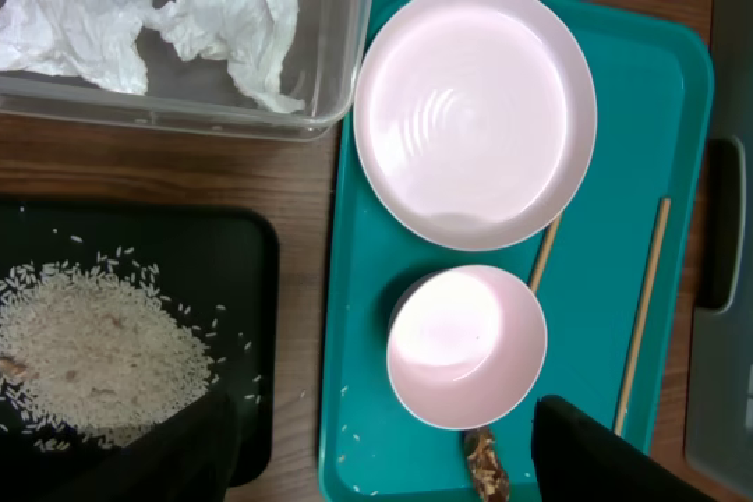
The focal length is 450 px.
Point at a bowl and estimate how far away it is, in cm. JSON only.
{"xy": [467, 329], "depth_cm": 35.9}
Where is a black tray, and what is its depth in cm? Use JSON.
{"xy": [211, 246], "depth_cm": 31.0}
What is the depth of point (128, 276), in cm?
29.9
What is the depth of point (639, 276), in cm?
40.0
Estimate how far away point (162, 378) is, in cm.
31.2
